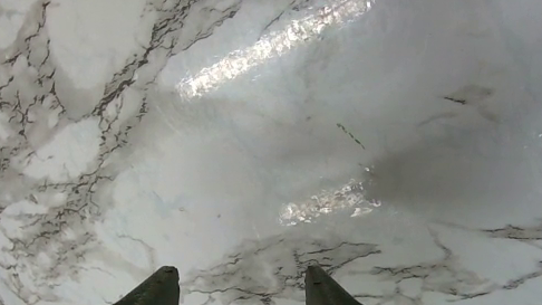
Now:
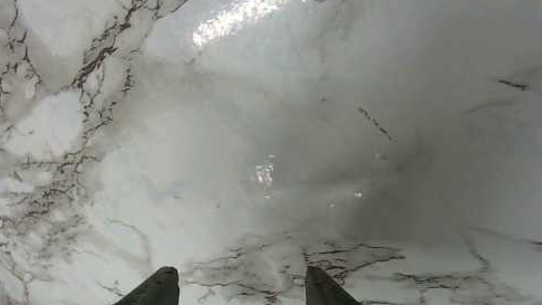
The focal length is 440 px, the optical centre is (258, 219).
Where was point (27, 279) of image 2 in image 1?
[32, 301]
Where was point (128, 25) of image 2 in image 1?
[146, 61]
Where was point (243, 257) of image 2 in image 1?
[241, 262]
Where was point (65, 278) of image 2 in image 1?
[70, 297]
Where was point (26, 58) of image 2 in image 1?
[52, 91]
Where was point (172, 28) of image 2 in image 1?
[183, 63]
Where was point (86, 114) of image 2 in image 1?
[103, 138]
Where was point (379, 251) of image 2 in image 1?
[359, 248]
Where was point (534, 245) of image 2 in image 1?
[485, 232]
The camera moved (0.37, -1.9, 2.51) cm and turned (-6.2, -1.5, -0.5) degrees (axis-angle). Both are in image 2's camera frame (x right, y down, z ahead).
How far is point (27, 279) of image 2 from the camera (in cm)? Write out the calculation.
In image 1: (32, 301)
Lens distortion: small
Corrected for the turn = (32, 301) rotated by (6.2, 1.5, 0.5) degrees = (49, 250)
Parallax in y = 250 - 279 = -29 px
Pixels from centre = 250 - 219 = 31 px
Depth = (focal length · move down - pixels from centre · move ahead) / parallax = (440 · (-1.9) - 31 · 2.51) / (-29) = (-836 - 77.81) / (-29) = -913.81 / (-29) = 31.5 cm
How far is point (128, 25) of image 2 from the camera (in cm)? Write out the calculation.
In image 1: (146, 61)
Lens distortion: small
Corrected for the turn = (146, 61) rotated by (6.2, 1.5, 0.5) degrees = (155, 5)
Parallax in x = 155 - 128 = 27 px
Pixels from centre = 155 - 258 = -103 px
Depth = (focal length · move right - pixels from centre · move ahead) / parallax = (440 · 0.37 - (-103) · 2.51) / 27 = (162.8 - (-258.53)) / 27 = 421.33 / 27 = 15.6 cm
